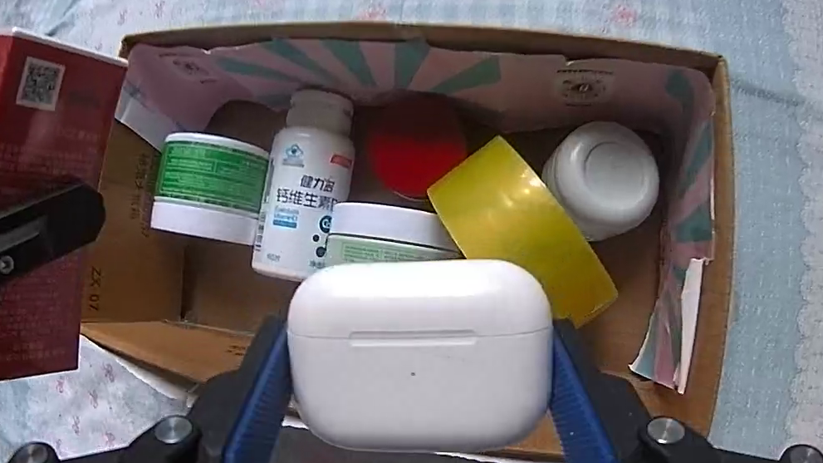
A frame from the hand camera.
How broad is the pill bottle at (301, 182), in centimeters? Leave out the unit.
4.5
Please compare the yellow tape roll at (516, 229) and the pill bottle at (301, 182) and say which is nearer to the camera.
yellow tape roll
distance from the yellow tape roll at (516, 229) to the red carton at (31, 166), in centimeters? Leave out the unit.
16.7
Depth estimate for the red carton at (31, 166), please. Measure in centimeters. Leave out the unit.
11.2
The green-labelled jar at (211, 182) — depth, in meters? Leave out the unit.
0.260
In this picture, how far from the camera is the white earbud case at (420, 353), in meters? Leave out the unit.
0.095
